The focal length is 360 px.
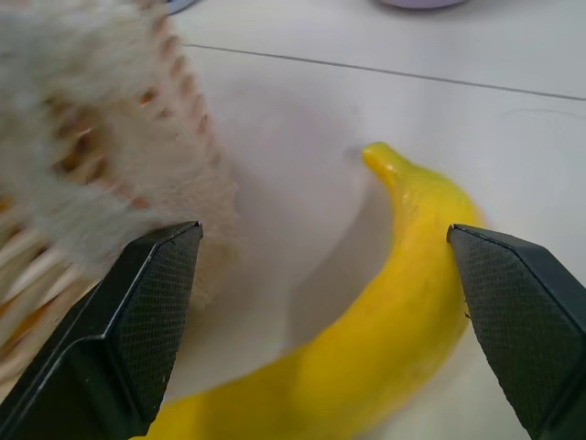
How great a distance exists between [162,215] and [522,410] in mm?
92

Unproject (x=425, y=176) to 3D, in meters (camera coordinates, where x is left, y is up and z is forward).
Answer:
(-0.051, 0.016, 0.133)

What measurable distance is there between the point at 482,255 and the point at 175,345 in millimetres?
73

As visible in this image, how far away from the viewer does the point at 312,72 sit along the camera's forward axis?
0.727 ft

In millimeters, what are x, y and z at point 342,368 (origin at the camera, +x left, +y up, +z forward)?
(-15, -41, 98)

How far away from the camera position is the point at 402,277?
0.336ft

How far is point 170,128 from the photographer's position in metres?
0.098

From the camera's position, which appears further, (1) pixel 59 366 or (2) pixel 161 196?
(2) pixel 161 196

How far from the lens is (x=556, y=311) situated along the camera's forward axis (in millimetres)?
60

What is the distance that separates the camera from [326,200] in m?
0.166

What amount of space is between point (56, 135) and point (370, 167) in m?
0.122

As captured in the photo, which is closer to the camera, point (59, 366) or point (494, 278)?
point (59, 366)

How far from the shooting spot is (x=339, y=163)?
178 millimetres

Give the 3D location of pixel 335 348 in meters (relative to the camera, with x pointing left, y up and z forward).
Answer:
(-0.013, -0.036, 0.101)

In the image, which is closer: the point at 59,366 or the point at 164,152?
the point at 59,366

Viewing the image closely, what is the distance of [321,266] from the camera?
14.8cm

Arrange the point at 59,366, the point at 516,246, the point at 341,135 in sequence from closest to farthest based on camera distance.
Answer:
1. the point at 59,366
2. the point at 516,246
3. the point at 341,135

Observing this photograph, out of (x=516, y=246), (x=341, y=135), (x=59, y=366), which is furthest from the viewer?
(x=341, y=135)

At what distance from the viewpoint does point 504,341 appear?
7.4cm

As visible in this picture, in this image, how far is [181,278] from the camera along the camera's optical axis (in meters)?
0.082

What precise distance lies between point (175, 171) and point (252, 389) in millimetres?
65

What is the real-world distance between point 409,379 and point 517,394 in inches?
1.30
